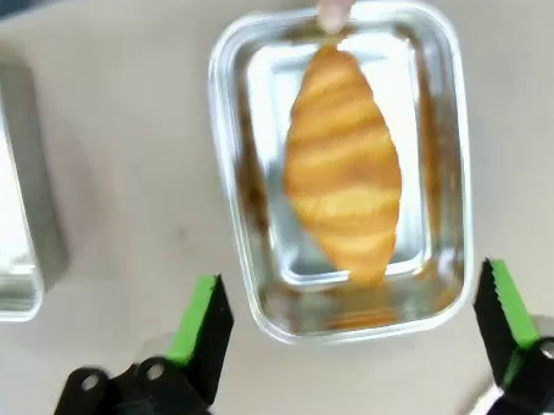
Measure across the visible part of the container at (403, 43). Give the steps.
Physical size ≈ 12.9 cm
Opposite edges: (226, 187), (467, 157)
Apparent size = √((467 - 226)² + (187 - 157)²) = 243 px
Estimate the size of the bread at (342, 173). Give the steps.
Physical size ≈ 12.7 cm
Opposite edges: (342, 52), (342, 269)
Apparent size = 269 - 52 = 217 px
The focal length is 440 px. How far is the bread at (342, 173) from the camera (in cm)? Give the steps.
Depth = focal length × physical size / apparent size = 440 × 12.7 / 217 = 25.8 cm
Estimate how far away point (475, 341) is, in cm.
31.1
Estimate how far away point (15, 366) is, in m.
0.305
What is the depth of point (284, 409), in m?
0.316
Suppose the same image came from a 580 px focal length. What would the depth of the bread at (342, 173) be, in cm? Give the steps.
Depth = focal length × physical size / apparent size = 580 × 12.7 / 217 = 33.9 cm
